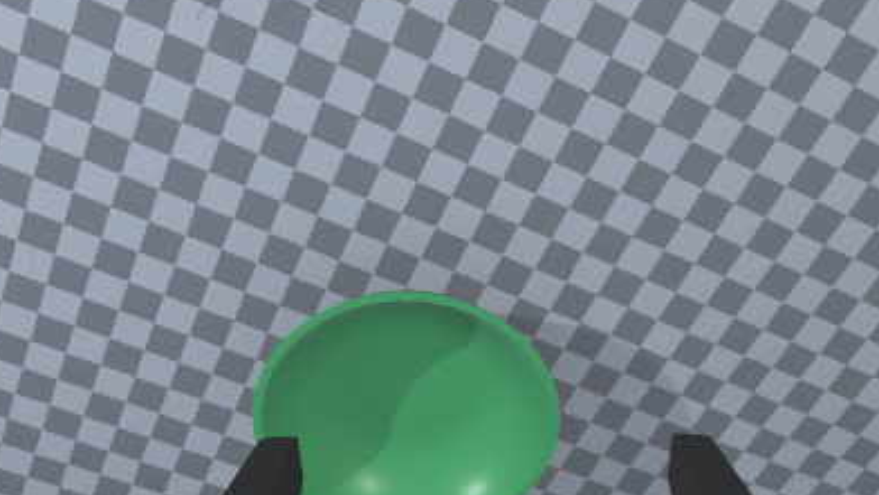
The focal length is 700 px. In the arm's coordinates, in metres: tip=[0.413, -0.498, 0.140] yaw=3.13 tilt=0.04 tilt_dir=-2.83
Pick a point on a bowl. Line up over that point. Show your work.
Bowl: at (409, 413)
Spot straight below the gripper: (464, 159)
Offset right in the image ~ -0.022 m
Offset up in the image ~ -0.095 m
Image right, in the arm's axes = (cos(yaw), sin(yaw)) = (cos(3.13), sin(3.13)) = (-1.000, 0.012)
Image up, in the arm's axes = (-sin(yaw), cos(yaw)) = (-0.012, -1.000)
Move = offset right * image right + offset up * image up = -0.022 * (-1.000, 0.012) + (-0.095) * (-0.012, -1.000) = (0.023, 0.095) m
Goal = tip + move = (0.413, -0.498) + (0.023, 0.095) = (0.436, -0.403) m
Distance to move = sqrt(0.023**2 + 0.095**2) = 0.098 m
Lined up before moving (within 0.02 m)? 0.098 >= 0.02, so no
